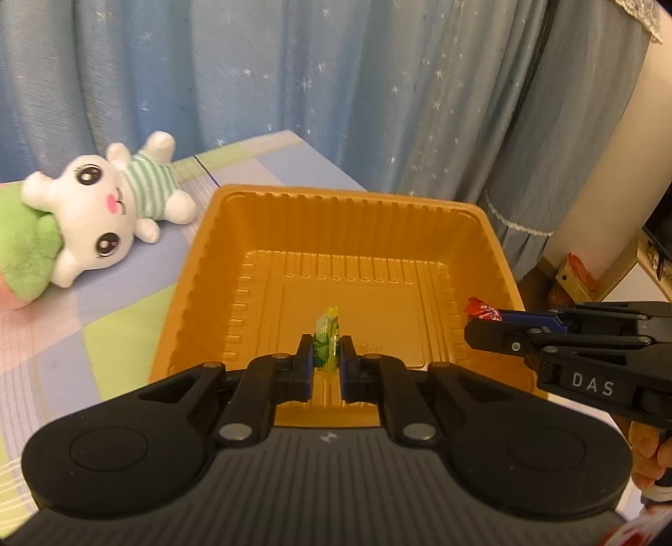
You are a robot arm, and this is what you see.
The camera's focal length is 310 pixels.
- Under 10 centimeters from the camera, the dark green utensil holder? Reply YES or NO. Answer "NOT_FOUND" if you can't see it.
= NOT_FOUND
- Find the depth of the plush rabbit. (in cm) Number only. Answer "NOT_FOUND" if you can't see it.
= 25.3
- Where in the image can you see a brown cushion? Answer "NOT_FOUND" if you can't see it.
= NOT_FOUND
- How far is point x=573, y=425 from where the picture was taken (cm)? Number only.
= 5.0
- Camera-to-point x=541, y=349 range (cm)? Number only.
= 11.7
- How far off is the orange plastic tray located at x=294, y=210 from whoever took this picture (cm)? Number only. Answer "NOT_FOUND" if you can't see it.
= 29.7
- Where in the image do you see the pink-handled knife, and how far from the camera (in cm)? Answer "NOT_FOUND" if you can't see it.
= NOT_FOUND
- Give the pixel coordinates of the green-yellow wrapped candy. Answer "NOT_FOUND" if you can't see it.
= x=326, y=332
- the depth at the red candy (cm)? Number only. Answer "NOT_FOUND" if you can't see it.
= 17.7
